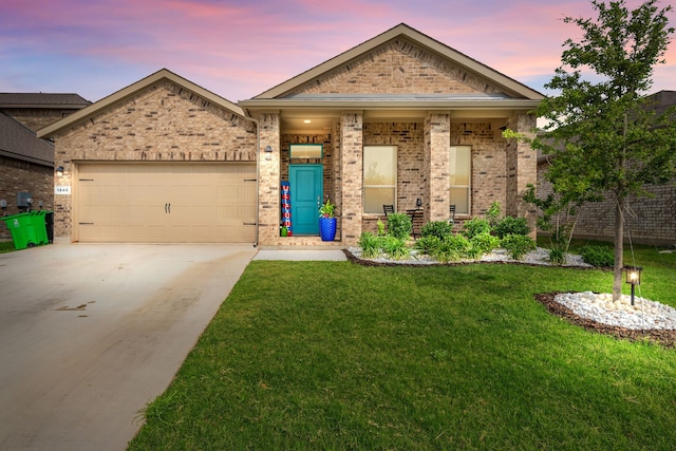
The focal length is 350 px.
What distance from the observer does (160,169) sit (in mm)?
11055

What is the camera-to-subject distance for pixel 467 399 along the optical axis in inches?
97.6

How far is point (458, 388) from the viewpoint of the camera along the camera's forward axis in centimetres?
263

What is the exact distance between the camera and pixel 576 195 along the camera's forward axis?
5.09m

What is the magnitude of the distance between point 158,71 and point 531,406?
12.2 meters

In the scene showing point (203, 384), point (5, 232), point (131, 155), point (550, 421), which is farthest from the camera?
point (5, 232)

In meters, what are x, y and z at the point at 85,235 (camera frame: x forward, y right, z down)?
(11.10, -7.92, 0.30)

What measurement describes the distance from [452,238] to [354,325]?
4.95 m

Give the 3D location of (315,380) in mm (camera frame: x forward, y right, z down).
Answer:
(2721, -174, 1191)

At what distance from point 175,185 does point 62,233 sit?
3.88 m

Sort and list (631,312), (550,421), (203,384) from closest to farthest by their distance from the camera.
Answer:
(550,421)
(203,384)
(631,312)

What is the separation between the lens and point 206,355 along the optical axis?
3.19 meters

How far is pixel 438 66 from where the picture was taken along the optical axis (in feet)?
35.0

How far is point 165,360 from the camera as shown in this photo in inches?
123

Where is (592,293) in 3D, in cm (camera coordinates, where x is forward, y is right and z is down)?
(511, 366, 97)

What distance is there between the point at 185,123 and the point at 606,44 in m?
10.4

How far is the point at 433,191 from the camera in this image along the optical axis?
10086 millimetres

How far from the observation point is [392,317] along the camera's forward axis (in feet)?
13.8

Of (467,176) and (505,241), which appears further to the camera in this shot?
(467,176)

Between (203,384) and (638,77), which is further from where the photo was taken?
(638,77)

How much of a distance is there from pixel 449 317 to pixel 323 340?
1.62 m

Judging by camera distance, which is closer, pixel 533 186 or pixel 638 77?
pixel 638 77

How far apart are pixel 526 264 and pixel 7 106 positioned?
23.1 meters
